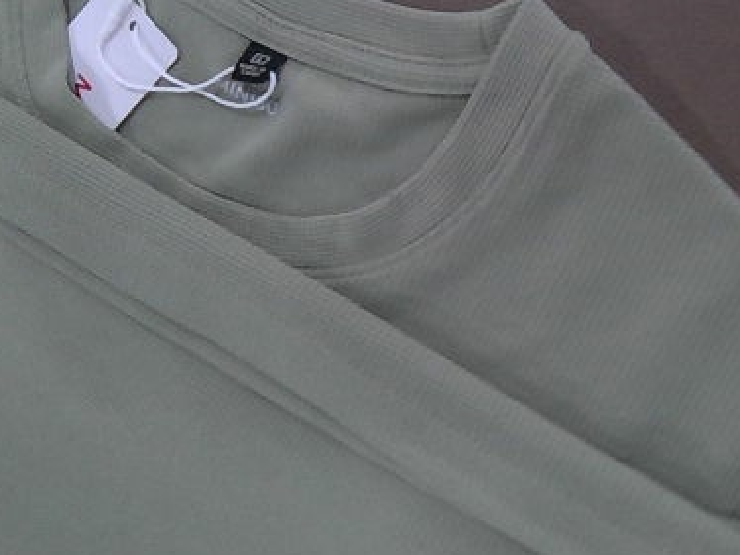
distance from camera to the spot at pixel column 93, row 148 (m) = 0.330
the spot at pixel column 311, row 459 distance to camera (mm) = 316
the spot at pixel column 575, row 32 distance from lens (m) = 0.277
